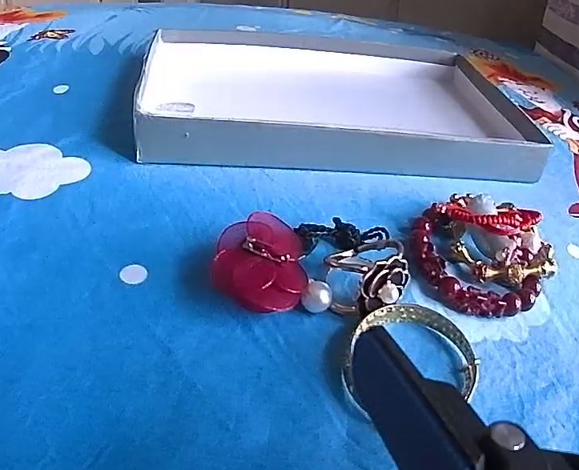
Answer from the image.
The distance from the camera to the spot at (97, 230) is 24 centimeters.
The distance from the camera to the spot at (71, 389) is 17 centimeters.
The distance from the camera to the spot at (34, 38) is 43 centimeters.
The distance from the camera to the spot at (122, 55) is 42 centimeters.
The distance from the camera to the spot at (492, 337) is 22 centimeters.
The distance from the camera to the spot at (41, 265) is 21 centimeters.
